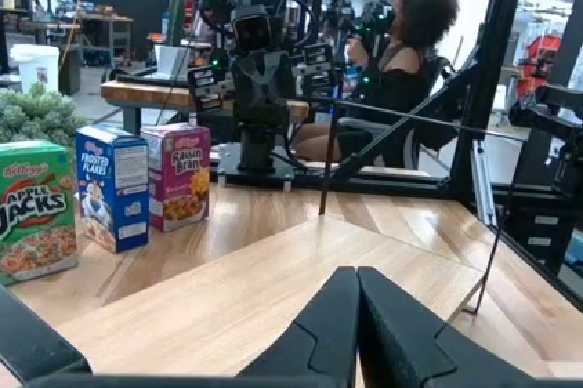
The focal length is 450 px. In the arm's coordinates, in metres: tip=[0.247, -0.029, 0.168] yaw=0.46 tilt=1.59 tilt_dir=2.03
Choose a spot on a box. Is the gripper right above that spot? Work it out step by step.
Box: pixel (112, 151)
Going straight down, the gripper lands: below the picture
Gap right in the picture ≈ -0.212 m
Gap up in the picture ≈ 0.344 m
Picture right, in the arm's axes = (cos(yaw), sin(yaw)) = (cos(0.46), sin(0.46)) = (0.896, 0.444)
Picture up, in the arm's axes = (-sin(yaw), cos(yaw)) = (-0.444, 0.896)
Move = gap right × picture right + gap up × picture up = -0.212 × (0.896, 0.444) + 0.344 × (-0.444, 0.896) = (-0.343, 0.214) m
New position = tip + move = (0.247, -0.029) + (-0.343, 0.214) = (-0.096, 0.185) m
Distance to move = √((-0.343)² + 0.214²) = 0.404 m
Lined up (within 0.02 m)? 0.404 ≥ 0.02, so no
